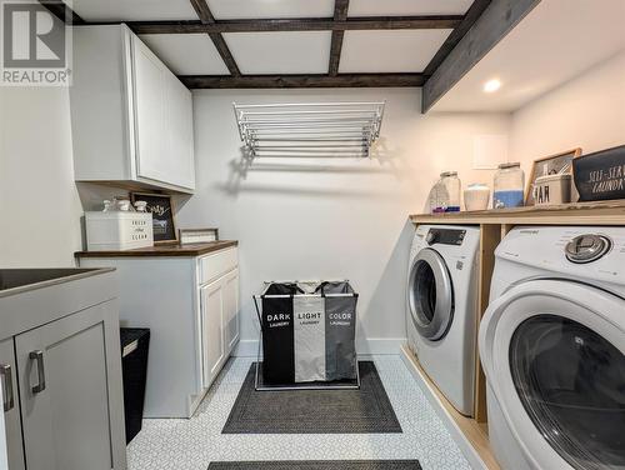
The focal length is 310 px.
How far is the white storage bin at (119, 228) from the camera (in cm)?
163.9
